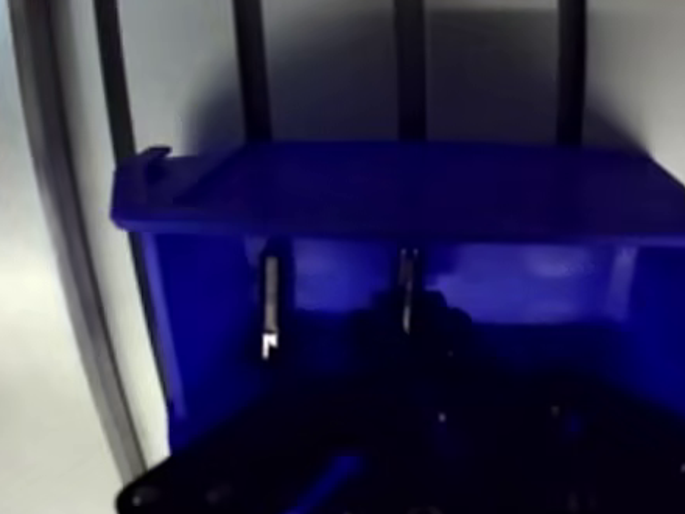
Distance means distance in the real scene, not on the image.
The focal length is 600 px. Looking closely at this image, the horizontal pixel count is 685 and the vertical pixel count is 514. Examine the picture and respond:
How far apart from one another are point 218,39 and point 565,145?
0.114 metres

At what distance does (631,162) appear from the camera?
0.163 m

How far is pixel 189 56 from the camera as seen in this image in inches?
7.12

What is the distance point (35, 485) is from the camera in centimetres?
26.8

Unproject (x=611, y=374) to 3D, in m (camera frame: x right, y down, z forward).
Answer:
(0.095, 0.041, 0.193)

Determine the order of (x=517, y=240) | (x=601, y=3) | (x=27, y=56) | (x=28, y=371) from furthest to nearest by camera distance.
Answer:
1. (x=28, y=371)
2. (x=27, y=56)
3. (x=601, y=3)
4. (x=517, y=240)

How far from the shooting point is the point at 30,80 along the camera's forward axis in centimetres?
18.0

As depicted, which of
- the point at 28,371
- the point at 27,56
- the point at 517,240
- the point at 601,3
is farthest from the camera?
the point at 28,371

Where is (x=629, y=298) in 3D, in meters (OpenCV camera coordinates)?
(0.099, 0.014, 0.189)

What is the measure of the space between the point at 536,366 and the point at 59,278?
177mm

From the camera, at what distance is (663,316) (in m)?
0.162

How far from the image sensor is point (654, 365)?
165 mm

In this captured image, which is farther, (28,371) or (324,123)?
(28,371)

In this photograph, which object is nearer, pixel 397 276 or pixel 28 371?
pixel 397 276

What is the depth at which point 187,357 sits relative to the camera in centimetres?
18.8

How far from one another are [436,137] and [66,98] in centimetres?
13.0

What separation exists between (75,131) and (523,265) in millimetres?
164

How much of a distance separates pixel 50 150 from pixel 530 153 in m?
0.161

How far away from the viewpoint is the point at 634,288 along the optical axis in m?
0.186

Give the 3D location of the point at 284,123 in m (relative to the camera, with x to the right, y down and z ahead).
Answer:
(-0.018, -0.042, 0.186)

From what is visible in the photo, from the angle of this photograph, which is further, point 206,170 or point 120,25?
point 120,25

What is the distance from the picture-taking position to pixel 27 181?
19.2cm

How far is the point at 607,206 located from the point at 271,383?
0.433 feet
